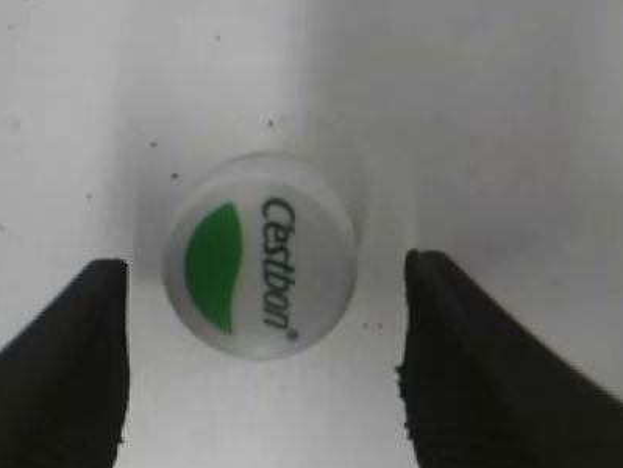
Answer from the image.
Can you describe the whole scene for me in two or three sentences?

A round white cap with a green shape and the word "C'estbon" sits on a pale surface dotted with small dark specks. Two dark, blurry gripper fingers reach in from the lower left and lower right. The picture is a bit soft, and there are faint shadows across the surface.

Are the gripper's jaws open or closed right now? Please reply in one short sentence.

The gripper is open, with a gap between its two dark fingers.

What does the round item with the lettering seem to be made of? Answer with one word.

Plastic

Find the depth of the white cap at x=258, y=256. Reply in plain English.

4.4 inches from the camera.

